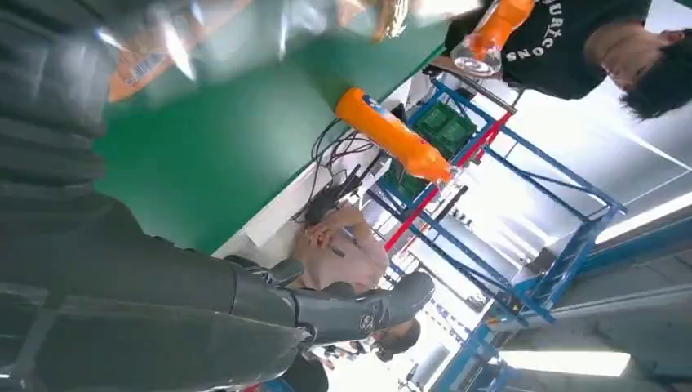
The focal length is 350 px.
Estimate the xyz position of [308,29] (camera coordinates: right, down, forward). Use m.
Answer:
(-0.058, -0.265, 0.552)

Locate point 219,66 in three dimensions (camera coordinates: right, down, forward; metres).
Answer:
(-0.169, -0.176, 0.468)

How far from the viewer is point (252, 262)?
96.9cm

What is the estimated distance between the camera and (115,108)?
39.8 cm

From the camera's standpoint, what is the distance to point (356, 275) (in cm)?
127.9

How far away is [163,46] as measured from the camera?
0.306 m

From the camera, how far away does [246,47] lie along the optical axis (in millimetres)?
482

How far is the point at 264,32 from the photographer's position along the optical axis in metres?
0.487

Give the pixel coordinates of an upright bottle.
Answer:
(392,135)

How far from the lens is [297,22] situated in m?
0.518

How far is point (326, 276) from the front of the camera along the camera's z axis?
4.168 feet
